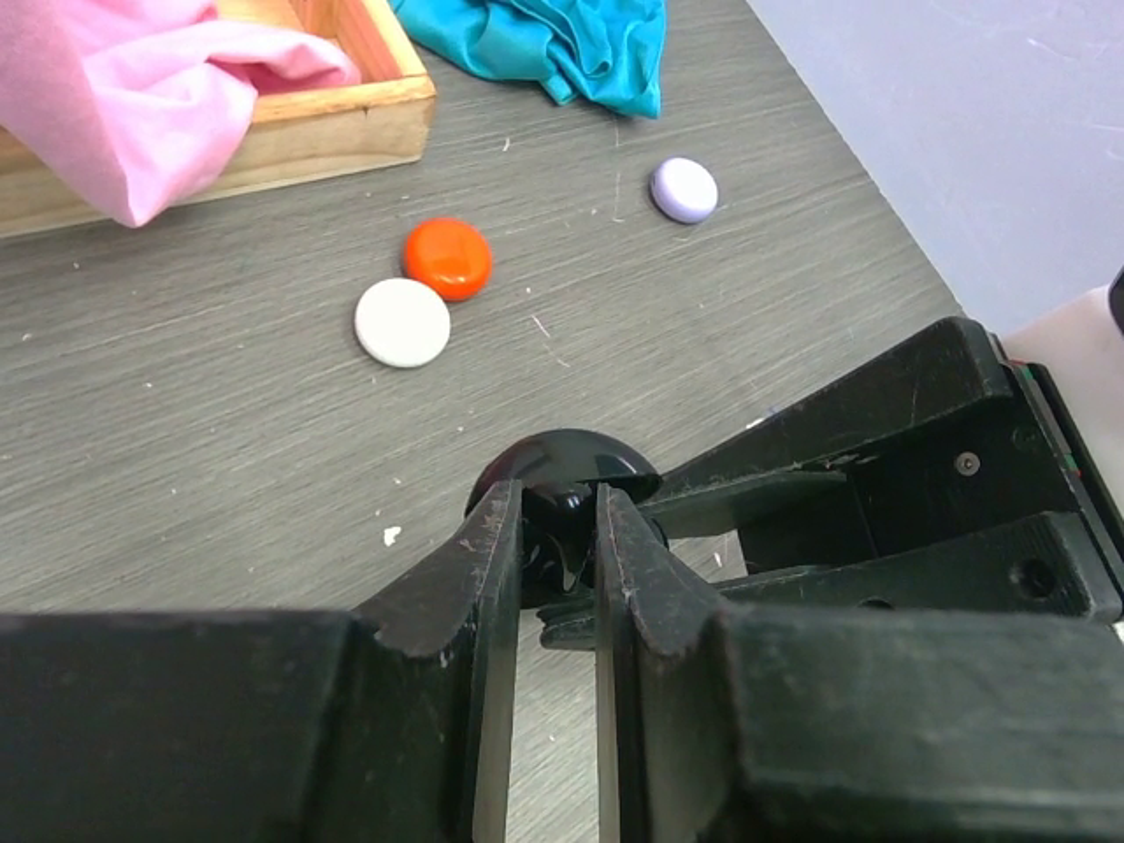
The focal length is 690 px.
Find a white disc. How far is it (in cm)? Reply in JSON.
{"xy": [404, 324], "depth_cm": 35.8}
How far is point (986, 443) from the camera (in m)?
0.159
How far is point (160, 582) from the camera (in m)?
0.287
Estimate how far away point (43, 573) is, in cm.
27.3
